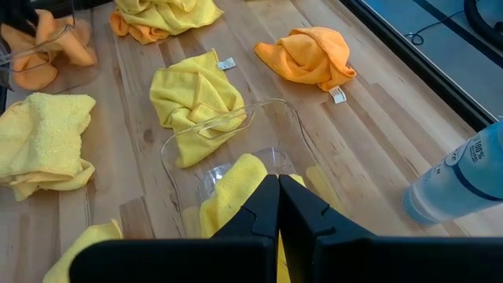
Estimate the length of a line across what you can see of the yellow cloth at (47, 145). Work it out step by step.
True size ≈ 15.5 cm
Endpoints: (47, 94), (47, 189)
Size in pixels = 189 - 94 = 95 px
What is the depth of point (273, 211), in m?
0.071
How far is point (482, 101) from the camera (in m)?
1.402
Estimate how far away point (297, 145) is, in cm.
40.5
